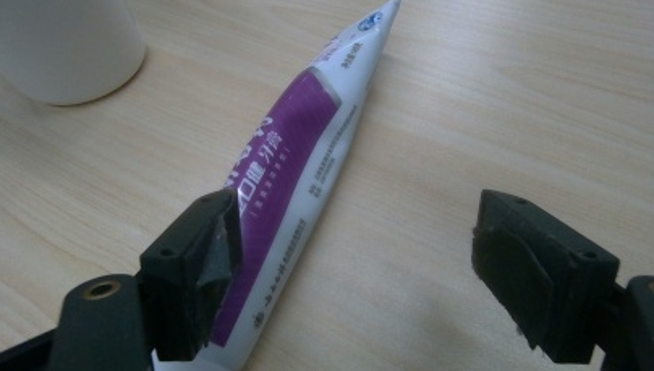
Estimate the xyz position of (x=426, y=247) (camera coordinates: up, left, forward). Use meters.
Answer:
(-0.024, -0.038, 0.136)

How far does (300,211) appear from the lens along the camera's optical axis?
0.124 m

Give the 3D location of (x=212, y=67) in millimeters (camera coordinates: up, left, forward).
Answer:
(67, 65, 199)

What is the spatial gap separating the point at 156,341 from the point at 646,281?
8.8 centimetres

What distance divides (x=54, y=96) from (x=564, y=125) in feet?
0.829

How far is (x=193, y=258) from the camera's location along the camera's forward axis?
2.38 inches

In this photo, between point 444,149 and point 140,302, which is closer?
point 140,302

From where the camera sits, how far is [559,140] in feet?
0.525

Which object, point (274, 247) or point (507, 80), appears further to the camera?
point (507, 80)

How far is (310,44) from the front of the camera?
8.11 inches

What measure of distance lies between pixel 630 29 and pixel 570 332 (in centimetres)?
21.8

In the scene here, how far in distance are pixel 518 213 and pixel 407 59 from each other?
14.1 centimetres

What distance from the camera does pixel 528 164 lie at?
154 millimetres

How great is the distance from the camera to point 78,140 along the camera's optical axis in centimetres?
17.4

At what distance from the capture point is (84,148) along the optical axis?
0.171 metres

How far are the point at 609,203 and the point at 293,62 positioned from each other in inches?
6.43

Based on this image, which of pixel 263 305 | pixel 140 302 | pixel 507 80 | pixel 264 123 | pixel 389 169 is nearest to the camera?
pixel 140 302

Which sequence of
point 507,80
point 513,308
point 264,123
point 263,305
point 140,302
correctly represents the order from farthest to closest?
point 507,80
point 264,123
point 263,305
point 513,308
point 140,302

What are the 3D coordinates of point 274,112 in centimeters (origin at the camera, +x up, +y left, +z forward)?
(2.8, 2.0, 13.6)

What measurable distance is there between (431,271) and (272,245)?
0.196 feet

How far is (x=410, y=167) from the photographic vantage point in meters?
0.155

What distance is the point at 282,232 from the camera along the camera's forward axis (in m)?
0.118

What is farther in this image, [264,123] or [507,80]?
[507,80]
